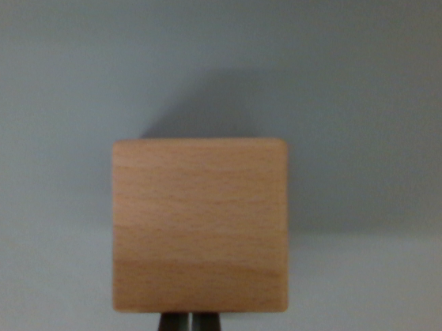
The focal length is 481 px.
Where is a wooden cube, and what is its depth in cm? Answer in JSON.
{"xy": [199, 225], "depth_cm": 11.5}
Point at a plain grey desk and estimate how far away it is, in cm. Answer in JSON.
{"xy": [31, 70], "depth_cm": 15.8}
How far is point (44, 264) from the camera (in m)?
0.16
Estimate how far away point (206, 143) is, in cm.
11.6
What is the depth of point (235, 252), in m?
0.12
